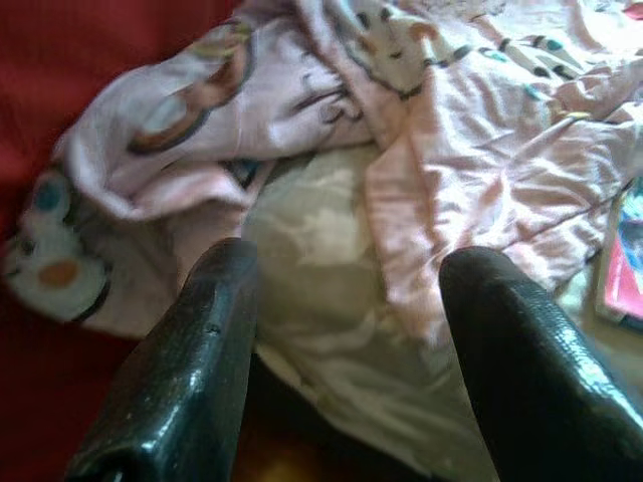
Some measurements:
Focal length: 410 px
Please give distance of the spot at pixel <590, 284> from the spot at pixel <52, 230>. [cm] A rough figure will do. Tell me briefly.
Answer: Around 47 centimeters, point to point.
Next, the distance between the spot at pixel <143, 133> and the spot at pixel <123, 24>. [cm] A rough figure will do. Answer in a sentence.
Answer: I get 12 centimeters.
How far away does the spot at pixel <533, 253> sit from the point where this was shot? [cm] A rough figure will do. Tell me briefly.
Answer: 34 centimeters.
